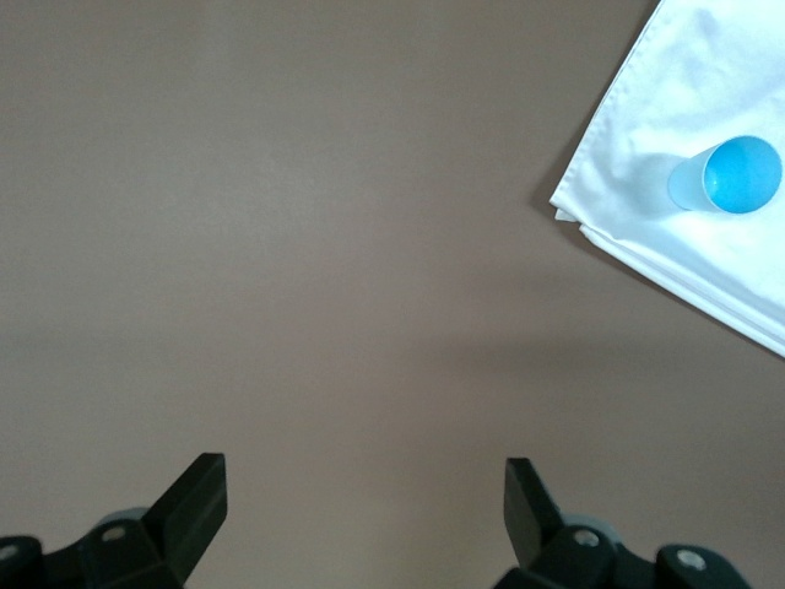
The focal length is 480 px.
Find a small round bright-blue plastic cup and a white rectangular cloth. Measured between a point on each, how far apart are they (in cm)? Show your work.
Small round bright-blue plastic cup: pixel (734, 177), depth ≈ 51.1 cm
White rectangular cloth: pixel (699, 82), depth ≈ 52.6 cm
Gap in the image plane ≈ 11.3 cm
Depth gap = 52.6 - 51.1 = 1.5 cm
Distance = √(gap in the image plane² + depth gap²) = √(11.3² + 1.5²) = 11.4 cm
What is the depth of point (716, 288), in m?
0.55
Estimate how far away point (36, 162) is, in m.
0.56
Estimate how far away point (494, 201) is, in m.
0.55
